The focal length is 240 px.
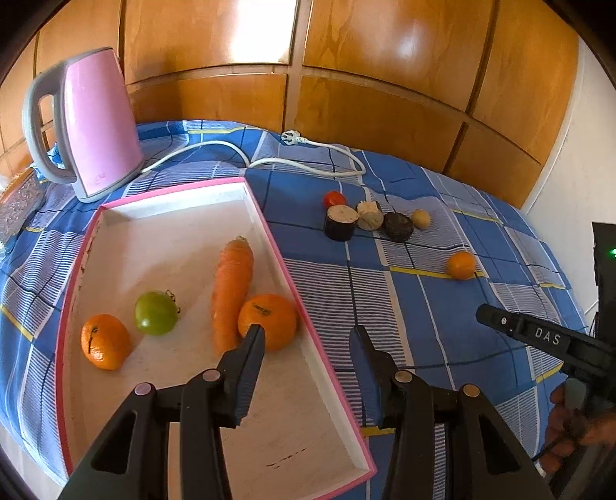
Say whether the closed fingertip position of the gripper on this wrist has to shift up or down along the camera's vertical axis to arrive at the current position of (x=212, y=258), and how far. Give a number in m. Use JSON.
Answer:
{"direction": "up", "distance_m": 0.043}

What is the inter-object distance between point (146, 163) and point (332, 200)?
0.33 m

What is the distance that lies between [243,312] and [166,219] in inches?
6.53

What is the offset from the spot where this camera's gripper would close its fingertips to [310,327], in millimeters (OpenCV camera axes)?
(3, 2, 11)

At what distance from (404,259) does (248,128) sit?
1.188 feet

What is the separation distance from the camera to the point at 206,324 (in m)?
0.16

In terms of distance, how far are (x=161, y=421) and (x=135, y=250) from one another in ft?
0.63

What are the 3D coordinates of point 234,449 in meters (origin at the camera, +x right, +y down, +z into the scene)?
(-0.043, 0.109, 0.107)

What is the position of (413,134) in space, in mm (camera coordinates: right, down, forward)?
(230, -286, 407)

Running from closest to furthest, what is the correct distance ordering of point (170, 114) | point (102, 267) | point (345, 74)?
point (102, 267)
point (345, 74)
point (170, 114)

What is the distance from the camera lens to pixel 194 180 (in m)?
0.27

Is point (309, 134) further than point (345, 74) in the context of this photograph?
Yes

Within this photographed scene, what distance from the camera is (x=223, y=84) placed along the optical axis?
1.074 ft

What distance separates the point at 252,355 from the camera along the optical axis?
95mm

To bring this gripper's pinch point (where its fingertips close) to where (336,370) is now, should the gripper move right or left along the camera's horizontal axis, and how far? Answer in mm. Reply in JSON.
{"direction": "right", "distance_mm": 22}

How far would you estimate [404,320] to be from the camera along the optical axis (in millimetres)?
192

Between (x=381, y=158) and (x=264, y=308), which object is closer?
(x=264, y=308)

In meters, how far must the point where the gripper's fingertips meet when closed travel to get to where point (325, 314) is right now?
0.06

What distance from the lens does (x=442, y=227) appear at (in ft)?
0.95

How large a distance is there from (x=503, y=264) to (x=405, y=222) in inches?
7.84

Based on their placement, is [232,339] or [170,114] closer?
[232,339]

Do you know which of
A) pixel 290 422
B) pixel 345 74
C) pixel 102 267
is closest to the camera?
pixel 290 422

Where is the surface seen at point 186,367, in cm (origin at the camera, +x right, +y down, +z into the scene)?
(-8.1, 6.7, 13.6)

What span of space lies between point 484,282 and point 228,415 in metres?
0.30

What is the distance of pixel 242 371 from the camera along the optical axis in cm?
8.1

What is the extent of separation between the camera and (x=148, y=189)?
258 millimetres

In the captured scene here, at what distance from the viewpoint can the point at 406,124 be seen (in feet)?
1.29
